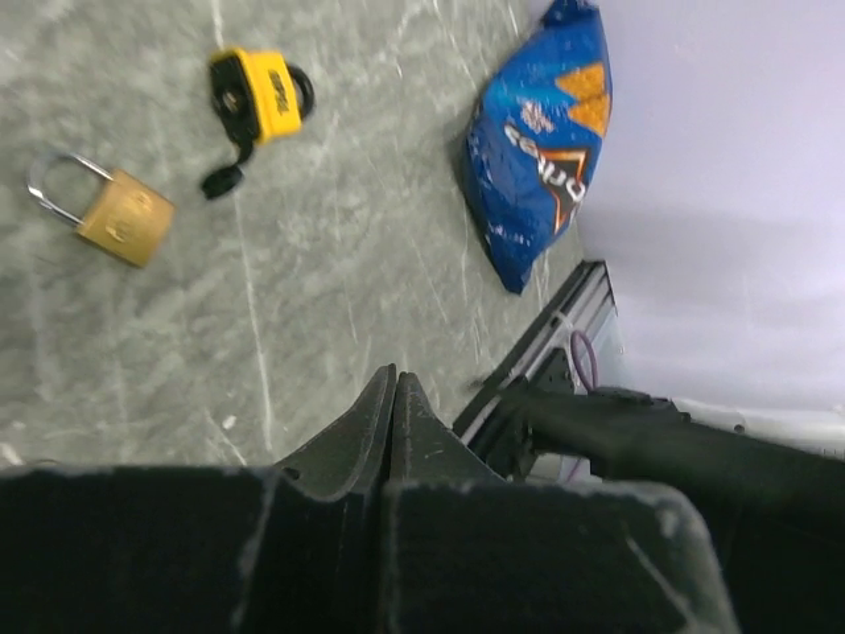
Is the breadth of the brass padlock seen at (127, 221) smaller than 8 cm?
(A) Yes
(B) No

A

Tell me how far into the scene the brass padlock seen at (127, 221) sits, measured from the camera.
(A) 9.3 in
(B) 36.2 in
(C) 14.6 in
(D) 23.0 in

A

